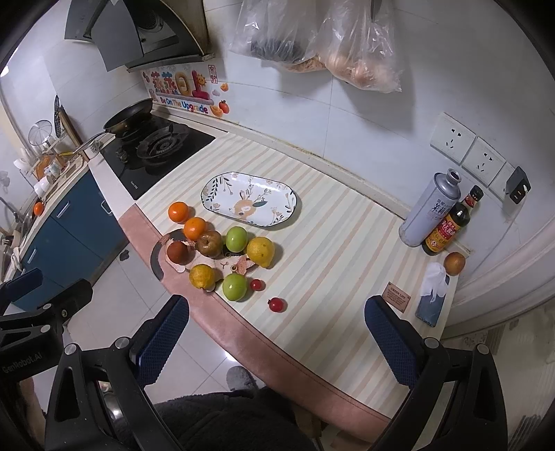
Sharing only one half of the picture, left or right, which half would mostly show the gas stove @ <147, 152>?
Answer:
Left
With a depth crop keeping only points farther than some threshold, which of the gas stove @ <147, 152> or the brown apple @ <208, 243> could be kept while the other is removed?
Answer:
The gas stove
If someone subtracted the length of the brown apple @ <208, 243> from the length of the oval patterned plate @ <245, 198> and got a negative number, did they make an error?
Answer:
Yes
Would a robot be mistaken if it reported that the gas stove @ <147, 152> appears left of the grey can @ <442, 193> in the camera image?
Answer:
No
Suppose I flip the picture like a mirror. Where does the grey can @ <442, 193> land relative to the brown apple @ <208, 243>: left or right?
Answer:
Left
